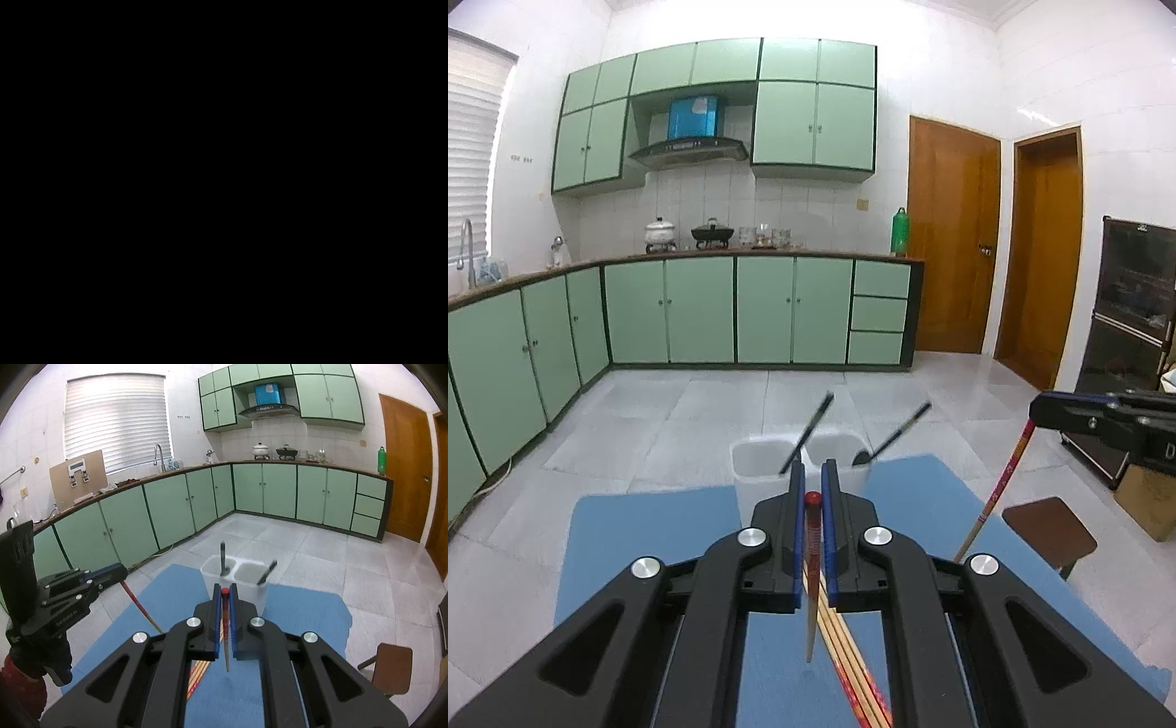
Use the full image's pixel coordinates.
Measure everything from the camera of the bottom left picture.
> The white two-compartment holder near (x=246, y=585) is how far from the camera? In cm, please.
32.0 cm
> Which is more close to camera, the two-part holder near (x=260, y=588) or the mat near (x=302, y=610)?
The two-part holder
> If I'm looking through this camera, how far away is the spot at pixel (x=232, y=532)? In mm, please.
1951 mm
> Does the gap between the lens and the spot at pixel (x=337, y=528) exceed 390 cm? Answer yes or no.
No
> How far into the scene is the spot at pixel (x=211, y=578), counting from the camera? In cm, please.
35.7 cm
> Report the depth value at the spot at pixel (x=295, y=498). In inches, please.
74.2 in
